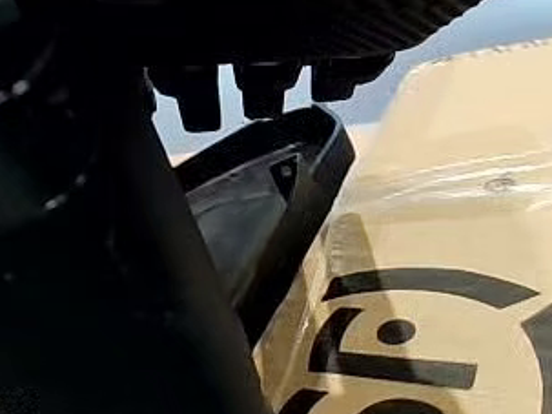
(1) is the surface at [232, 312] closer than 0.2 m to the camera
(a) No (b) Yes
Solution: b
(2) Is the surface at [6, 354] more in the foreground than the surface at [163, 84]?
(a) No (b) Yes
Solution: b
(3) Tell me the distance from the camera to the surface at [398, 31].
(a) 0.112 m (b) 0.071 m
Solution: b
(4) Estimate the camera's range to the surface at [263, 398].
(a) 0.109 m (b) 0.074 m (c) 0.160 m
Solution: b
